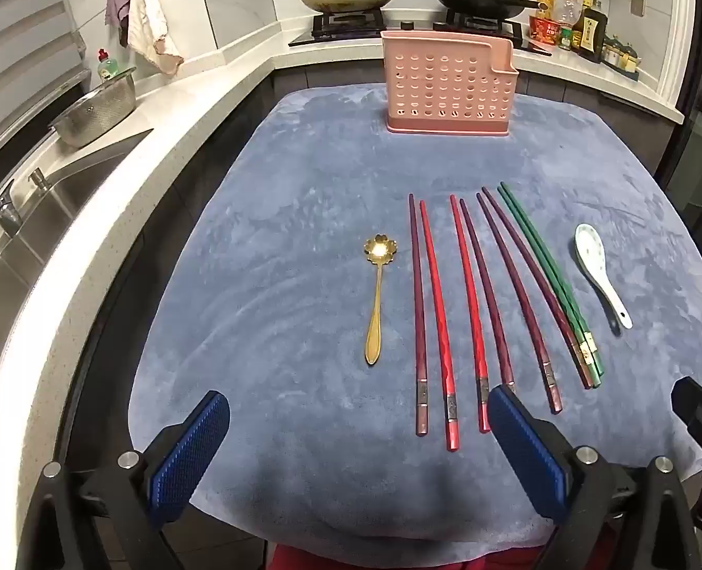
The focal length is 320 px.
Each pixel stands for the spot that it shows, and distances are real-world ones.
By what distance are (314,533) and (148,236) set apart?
1.222 feet

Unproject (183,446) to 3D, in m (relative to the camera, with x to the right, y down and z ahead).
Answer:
(-0.047, 0.045, 0.072)

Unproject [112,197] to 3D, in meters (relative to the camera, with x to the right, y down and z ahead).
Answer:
(-0.302, -0.114, 0.311)

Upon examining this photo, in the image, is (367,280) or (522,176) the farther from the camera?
(522,176)

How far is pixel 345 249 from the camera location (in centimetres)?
29.9

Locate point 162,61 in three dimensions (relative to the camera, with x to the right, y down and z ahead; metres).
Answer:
(-0.512, -0.613, 0.597)

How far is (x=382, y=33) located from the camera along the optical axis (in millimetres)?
330

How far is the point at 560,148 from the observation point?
1.258 feet

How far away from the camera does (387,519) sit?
16.5cm

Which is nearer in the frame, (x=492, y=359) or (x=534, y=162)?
(x=492, y=359)

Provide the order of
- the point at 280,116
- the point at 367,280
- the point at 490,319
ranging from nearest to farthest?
the point at 490,319
the point at 367,280
the point at 280,116

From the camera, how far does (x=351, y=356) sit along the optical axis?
0.779 feet

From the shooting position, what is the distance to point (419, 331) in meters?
0.241

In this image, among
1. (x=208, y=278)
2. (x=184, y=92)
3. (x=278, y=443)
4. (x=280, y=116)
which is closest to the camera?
(x=278, y=443)

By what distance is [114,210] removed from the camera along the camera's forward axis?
290 mm

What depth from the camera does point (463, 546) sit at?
0.147 m

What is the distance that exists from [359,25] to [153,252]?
3.061 feet

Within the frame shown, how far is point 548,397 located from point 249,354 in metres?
0.237

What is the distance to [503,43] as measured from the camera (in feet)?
1.061

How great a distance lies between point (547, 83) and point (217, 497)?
104.7 cm

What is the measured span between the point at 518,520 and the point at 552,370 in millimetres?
115

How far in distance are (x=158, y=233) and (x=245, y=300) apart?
0.205 metres

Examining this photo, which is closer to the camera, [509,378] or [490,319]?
[509,378]
